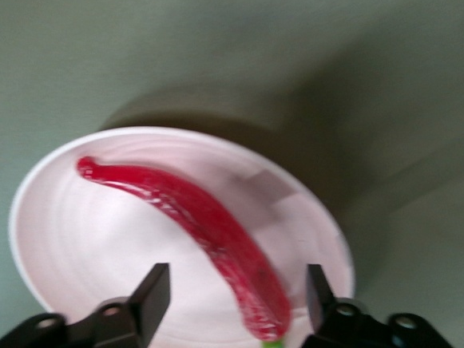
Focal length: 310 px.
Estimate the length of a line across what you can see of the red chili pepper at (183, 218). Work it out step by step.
Real span ≈ 12.6 cm
Edges: (125, 165), (290, 318)
Span in the image = √((290 − 125)² + (318 − 165)²) = 225 px
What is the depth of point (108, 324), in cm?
10.2
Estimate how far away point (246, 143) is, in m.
0.16
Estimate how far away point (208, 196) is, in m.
0.16
